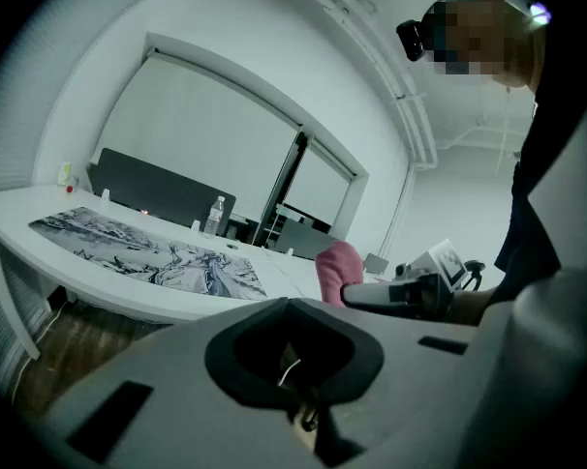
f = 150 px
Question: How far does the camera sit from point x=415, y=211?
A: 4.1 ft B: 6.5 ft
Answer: B: 6.5 ft

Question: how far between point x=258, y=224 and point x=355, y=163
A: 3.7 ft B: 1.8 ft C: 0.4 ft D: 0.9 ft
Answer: A: 3.7 ft

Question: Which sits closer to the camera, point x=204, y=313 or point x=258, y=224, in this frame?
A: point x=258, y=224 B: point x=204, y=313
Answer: B: point x=204, y=313

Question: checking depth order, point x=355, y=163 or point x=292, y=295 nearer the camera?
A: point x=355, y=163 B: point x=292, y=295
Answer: B: point x=292, y=295

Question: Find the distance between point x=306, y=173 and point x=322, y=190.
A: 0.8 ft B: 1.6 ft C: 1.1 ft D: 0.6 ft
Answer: A: 0.8 ft

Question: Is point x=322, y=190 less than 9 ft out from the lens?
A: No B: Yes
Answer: B: Yes

